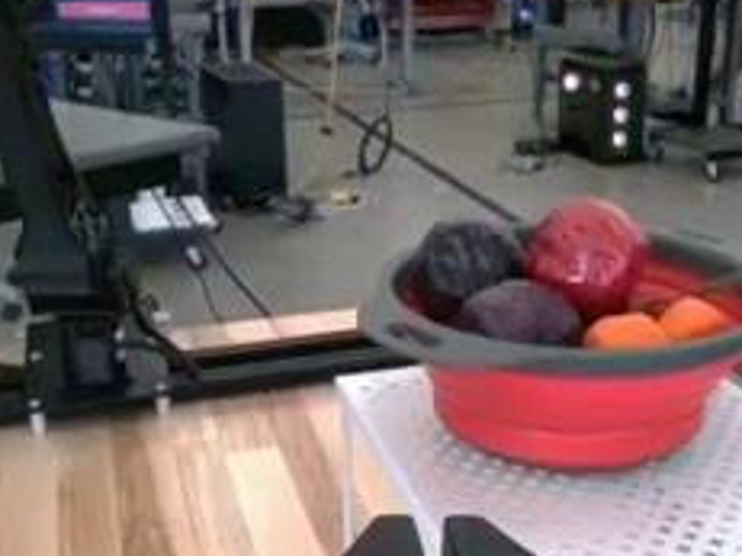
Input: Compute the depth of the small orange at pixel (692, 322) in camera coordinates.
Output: The depth is 0.497m.
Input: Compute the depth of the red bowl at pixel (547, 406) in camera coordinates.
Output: The depth is 0.479m.
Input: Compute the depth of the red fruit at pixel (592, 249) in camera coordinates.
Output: The depth is 0.514m.
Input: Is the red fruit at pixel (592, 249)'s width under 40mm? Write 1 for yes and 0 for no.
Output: 0
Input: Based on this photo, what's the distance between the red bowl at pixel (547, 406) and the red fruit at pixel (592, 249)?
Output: ~0.089m
